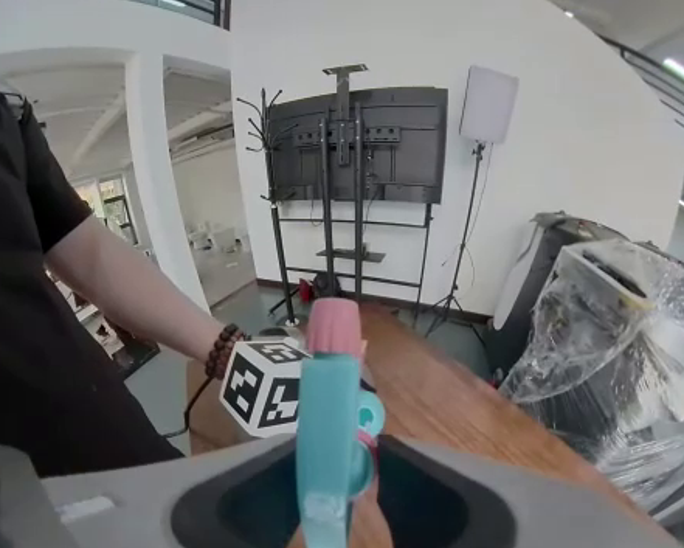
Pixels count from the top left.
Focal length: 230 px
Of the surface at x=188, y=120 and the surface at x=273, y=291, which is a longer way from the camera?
surface at x=188, y=120
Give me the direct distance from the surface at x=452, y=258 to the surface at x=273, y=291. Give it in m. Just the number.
1.80
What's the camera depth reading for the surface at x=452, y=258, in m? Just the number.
1.51
